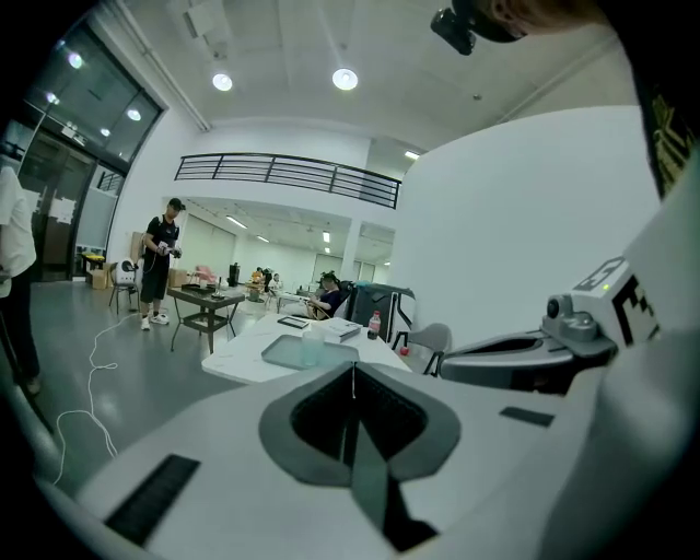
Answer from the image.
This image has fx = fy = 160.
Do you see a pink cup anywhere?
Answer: Nope.
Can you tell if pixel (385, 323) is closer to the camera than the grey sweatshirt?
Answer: I don't see the grey sweatshirt anywhere in the frame.
